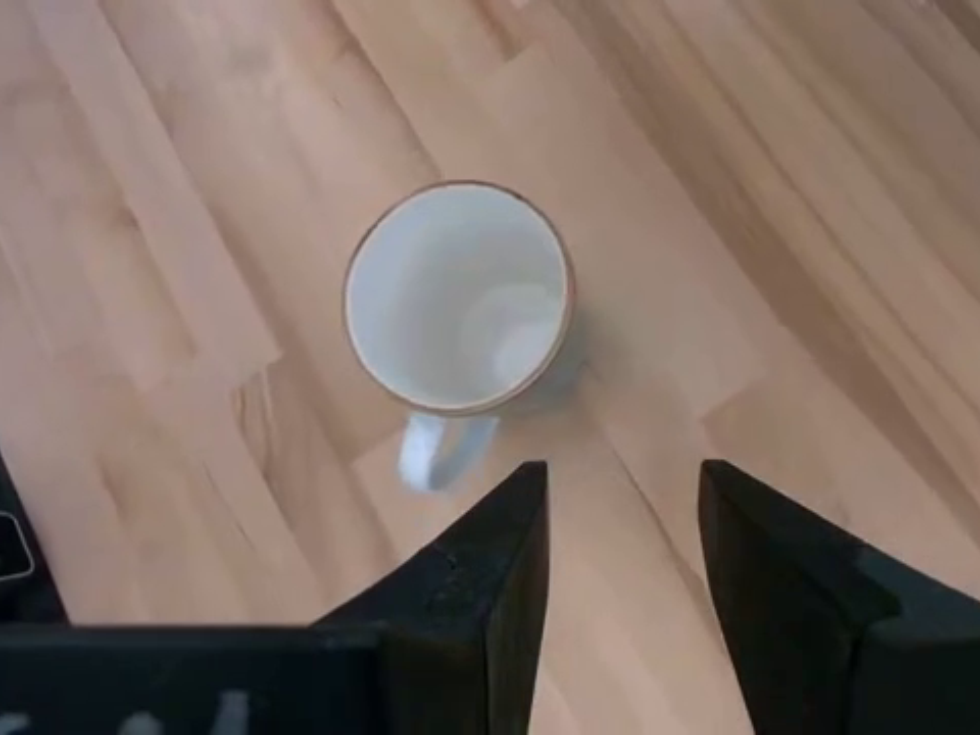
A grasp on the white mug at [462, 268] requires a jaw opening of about 9.1 cm.
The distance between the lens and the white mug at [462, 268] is 31.0 cm.
